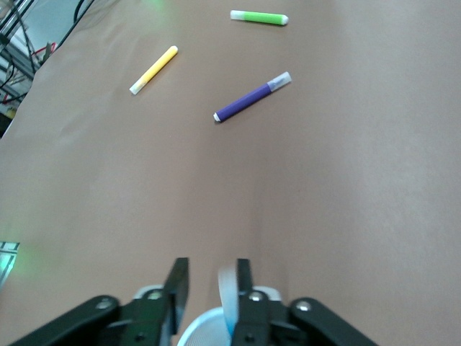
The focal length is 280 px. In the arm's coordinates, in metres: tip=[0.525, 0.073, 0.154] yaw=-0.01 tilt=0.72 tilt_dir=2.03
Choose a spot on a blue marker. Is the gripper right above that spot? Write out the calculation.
Blue marker: at (228, 290)
Spot straight below the gripper: (277, 298)
Offset right in the picture: about -0.051 m
Offset up in the picture: about 0.010 m
Picture right, in the arm's axes = (cos(yaw), sin(yaw)) = (cos(-0.01), sin(-0.01)) = (1.000, -0.010)
Picture up, in the arm's axes = (-sin(yaw), cos(yaw)) = (0.010, 1.000)
Move = offset right * picture right + offset up * picture up = -0.051 * (1.000, -0.010) + 0.010 * (0.010, 1.000) = (-0.051, 0.011) m
New position = tip + move = (0.525, 0.073) + (-0.051, 0.011) = (0.474, 0.084) m
Length of the move = sqrt((-0.051)^2 + 0.011^2) = 0.052 m
Lined up (within 0.02 m)? 0.052 >= 0.02, so no
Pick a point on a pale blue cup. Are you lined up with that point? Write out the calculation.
Pale blue cup: at (207, 329)
Spot straight below the gripper: (277, 298)
Offset right in the picture: about -0.043 m
Offset up in the picture: about -0.027 m
Picture right, in the arm's axes = (cos(yaw), sin(yaw)) = (cos(-0.01), sin(-0.01)) = (1.000, -0.010)
Picture up, in the arm's axes = (-sin(yaw), cos(yaw)) = (0.010, 1.000)
Move = offset right * picture right + offset up * picture up = -0.043 * (1.000, -0.010) + (-0.027) * (0.010, 1.000) = (-0.043, -0.027) m
New position = tip + move = (0.525, 0.073) + (-0.043, -0.027) = (0.482, 0.046) m
Length of the move = sqrt((-0.043)^2 + (-0.027)^2) = 0.051 m
Lined up (within 0.02 m)? 0.051 >= 0.02, so no
